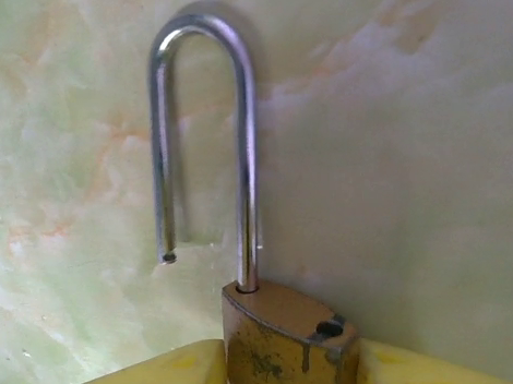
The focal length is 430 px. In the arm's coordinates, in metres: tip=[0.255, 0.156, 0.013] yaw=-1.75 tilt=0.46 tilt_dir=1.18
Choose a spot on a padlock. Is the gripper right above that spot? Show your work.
Padlock: at (286, 359)
Going straight down, the gripper lands at: (288, 356)
Error right in the image ≈ 0.005 m
Error up in the image ≈ 0.010 m
Image right, in the arm's axes = (cos(yaw), sin(yaw)) = (cos(-1.75), sin(-1.75)) = (-0.178, -0.984)
Image up, in the arm's axes = (-sin(yaw), cos(yaw)) = (0.984, -0.178)
Move = error right * image right + error up * image up = 0.005 * (-0.178, -0.984) + 0.010 * (0.984, -0.178) = (0.009, -0.007) m
Target = tip + move = (0.255, 0.156) + (0.009, -0.007) = (0.264, 0.149) m
Length of the move = sqrt(0.009^2 + (-0.007)^2) = 0.011 m
Lined up (within 0.02 m)? 0.011 < 0.02, so yes
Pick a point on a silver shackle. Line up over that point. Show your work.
Silver shackle: at (247, 168)
Going straight down, the gripper lands at: (288, 356)
Error right in the image ≈ -0.009 m
Error up in the image ≈ 0.041 m
Image right, in the arm's axes = (cos(yaw), sin(yaw)) = (cos(-1.75), sin(-1.75)) = (-0.178, -0.984)
Image up, in the arm's axes = (-sin(yaw), cos(yaw)) = (0.984, -0.178)
Move = error right * image right + error up * image up = -0.009 * (-0.178, -0.984) + 0.041 * (0.984, -0.178) = (0.042, 0.002) m
Target = tip + move = (0.255, 0.156) + (0.042, 0.002) = (0.297, 0.158) m
Length of the move = sqrt(0.042^2 + 0.002^2) = 0.042 m
Lined up before moving (within 0.02 m)? 0.042 >= 0.02, so no
